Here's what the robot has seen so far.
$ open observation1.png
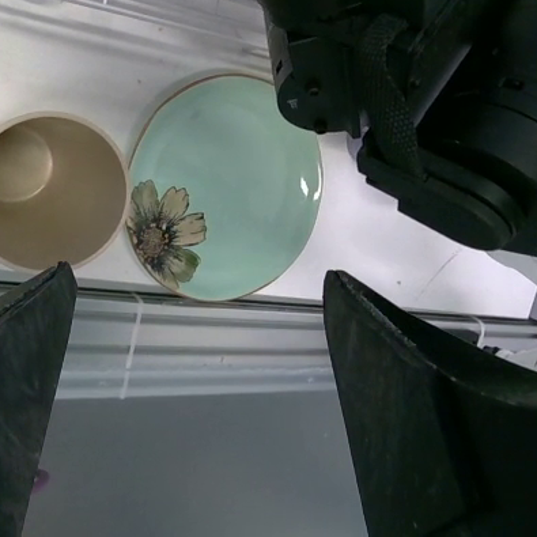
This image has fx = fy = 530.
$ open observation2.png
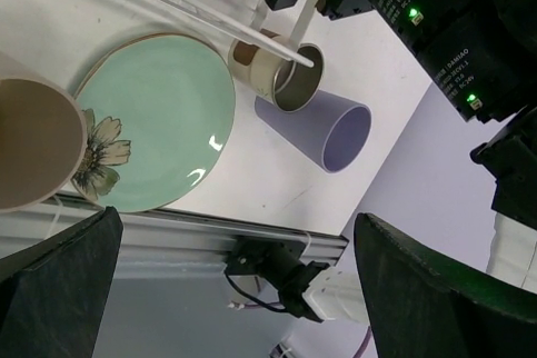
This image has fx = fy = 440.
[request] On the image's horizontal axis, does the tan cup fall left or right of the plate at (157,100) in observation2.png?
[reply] right
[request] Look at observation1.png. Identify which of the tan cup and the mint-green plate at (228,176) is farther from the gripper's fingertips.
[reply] mint-green plate
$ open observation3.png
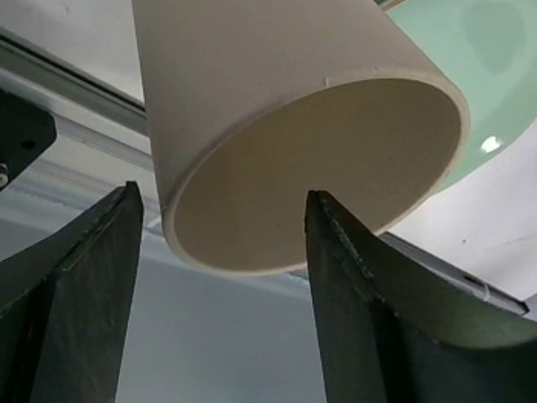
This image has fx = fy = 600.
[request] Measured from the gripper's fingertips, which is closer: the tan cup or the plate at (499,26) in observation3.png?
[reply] tan cup
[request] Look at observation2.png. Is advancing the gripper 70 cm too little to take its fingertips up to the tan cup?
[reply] no
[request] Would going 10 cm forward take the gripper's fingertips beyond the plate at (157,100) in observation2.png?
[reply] no
